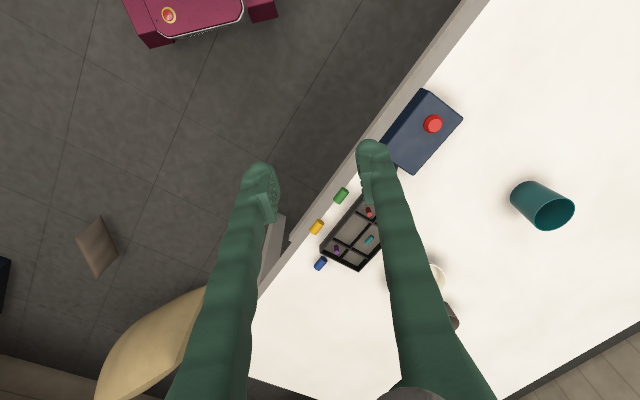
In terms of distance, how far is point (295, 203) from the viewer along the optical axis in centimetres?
163.8

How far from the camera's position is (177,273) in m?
1.877

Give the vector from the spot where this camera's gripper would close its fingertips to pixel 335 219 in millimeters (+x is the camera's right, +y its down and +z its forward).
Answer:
(39, 64, 512)

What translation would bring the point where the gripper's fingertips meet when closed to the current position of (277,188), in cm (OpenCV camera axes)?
(-2.3, 1.1, -0.1)

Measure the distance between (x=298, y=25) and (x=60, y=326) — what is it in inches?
103.68

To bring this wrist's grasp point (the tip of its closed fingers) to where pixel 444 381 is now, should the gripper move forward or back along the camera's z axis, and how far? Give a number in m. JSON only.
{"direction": "back", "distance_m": 0.120}

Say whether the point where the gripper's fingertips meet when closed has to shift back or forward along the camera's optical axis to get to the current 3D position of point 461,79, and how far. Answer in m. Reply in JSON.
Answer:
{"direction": "forward", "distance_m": 0.366}

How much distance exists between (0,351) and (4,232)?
4.228 ft

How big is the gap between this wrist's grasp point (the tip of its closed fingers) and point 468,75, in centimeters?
50.7

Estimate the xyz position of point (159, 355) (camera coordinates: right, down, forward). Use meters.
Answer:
(-0.763, 0.740, 1.357)

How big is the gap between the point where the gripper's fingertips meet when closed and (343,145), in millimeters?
1336

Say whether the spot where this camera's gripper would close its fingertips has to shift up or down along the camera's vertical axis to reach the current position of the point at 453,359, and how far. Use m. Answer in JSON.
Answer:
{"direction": "down", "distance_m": 0.048}

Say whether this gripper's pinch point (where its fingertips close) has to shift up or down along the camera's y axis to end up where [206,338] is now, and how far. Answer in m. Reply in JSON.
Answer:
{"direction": "down", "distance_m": 0.052}

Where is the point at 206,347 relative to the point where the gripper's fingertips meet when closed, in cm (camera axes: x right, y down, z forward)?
(-2.6, 5.3, -10.3)

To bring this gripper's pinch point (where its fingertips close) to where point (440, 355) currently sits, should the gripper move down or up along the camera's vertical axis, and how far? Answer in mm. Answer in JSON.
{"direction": "down", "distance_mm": 48}

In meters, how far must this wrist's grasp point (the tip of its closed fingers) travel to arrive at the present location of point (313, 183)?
1.408

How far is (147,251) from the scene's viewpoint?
1785 mm

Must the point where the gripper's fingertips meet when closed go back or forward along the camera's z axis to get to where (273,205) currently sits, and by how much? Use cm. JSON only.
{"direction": "back", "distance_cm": 2.3}

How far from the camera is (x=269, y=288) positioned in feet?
2.595

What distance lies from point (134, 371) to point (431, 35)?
2.086 meters
